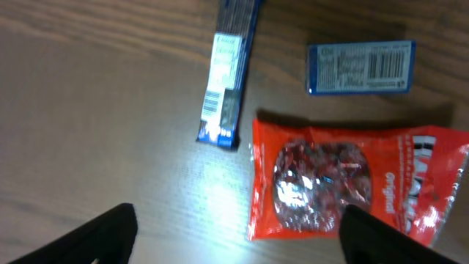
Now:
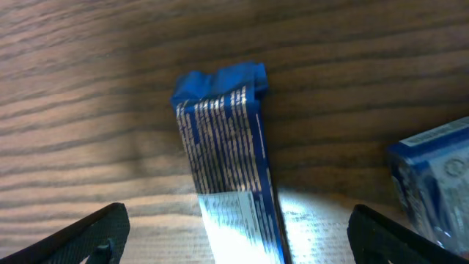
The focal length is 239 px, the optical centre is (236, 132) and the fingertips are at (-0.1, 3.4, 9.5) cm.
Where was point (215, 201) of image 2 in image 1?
[223, 37]
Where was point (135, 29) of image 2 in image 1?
out of view
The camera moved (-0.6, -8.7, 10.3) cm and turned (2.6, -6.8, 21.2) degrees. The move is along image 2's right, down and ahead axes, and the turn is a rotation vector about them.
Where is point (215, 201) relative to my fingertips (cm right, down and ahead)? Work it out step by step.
Same point in image 1: (223, 37)
Lens distortion: small
Corrected for the turn = (223, 37) rotated by (-2.6, 6.8, -21.2) degrees = (220, 55)
Disparity in y = 55 - 201 = -146 px
Pixels from centre = 55 - 132 = -77 px
Depth = (focal length × move down - pixels from centre × move ahead) / disparity = (239 × (-8.7) - (-77) × 10.3) / (-146) = (-2079.3 - (-793.1)) / (-146) = -1286.2 / (-146) = 8.8 cm
Right of the camera = (x - centre x) × depth / focal length = (215 - 236) × 8.8 / 239 = -0.8 cm
Down from the camera = (y - centre y) × depth / focal length = (201 - 132) × 8.8 / 239 = 2.5 cm
From the fingertips = (right, down, depth) - fingertips = (-0.8, 2.5, 8.8) - (-0.1, 3.4, 9.5) = (-0.7, -0.9, -0.7) cm
Between the fingers? maybe
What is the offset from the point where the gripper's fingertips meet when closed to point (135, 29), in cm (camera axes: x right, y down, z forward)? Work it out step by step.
Same point in image 1: out of view, so can't triangulate
Estimated depth ≈ 10.3 cm
Right of the camera = (x - centre x) × depth / focal length = (135 - 236) × 10.3 / 239 = -4.4 cm
Down from the camera = (y - centre y) × depth / focal length = (29 - 132) × 10.3 / 239 = -4.4 cm
From the fingertips = (right, down, depth) - fingertips = (-4.4, -4.4, 10.3) - (-0.1, 3.4, 9.5) = (-4.3, -7.8, 0.8) cm
Between the fingers? no
